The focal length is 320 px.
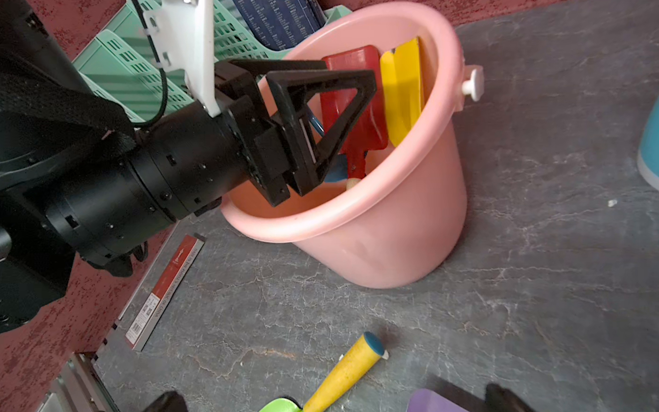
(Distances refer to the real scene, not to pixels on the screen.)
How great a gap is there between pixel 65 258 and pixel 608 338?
1.224 ft

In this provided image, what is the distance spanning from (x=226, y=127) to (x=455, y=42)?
0.152 metres

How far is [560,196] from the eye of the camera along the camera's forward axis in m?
0.305

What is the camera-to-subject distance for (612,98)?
32.9 cm

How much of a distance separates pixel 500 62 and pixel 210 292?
1.695ft

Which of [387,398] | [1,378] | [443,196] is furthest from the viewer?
[1,378]

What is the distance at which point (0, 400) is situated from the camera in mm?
545

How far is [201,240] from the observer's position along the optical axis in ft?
1.918

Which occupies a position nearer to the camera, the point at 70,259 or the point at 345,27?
the point at 70,259

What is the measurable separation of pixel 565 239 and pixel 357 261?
19.1cm

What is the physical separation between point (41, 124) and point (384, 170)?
164 millimetres

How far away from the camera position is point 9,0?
0.134m

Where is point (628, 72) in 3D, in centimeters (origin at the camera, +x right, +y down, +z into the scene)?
(30.8, -12.7, 33.5)

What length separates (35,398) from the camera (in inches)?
22.81

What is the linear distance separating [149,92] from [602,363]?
717mm

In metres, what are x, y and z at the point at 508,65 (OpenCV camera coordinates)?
(0.232, -0.168, 0.423)

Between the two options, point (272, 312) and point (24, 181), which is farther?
point (272, 312)

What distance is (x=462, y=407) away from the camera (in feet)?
0.845

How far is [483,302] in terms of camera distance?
29.1 cm

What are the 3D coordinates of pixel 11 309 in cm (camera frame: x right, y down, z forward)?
(-17.0, 5.2, 16.7)

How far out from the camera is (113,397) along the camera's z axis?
48.8 centimetres

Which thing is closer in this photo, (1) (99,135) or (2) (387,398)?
(1) (99,135)

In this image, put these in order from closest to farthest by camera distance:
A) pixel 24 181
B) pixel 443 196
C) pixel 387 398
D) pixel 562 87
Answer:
1. pixel 24 181
2. pixel 443 196
3. pixel 387 398
4. pixel 562 87
